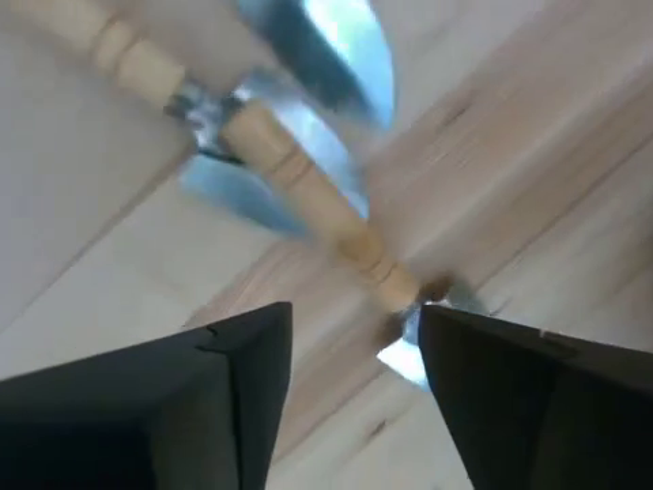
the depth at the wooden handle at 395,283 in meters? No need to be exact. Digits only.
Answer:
0.17
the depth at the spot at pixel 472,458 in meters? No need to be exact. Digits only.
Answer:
0.08
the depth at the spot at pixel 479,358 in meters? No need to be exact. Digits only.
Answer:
0.08
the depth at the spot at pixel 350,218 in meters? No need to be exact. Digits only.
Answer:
0.15
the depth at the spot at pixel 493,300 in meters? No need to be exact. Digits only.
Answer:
0.20
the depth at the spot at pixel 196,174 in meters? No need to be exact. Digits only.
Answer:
0.15
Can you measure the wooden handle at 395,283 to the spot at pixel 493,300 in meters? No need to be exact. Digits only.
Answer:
0.06
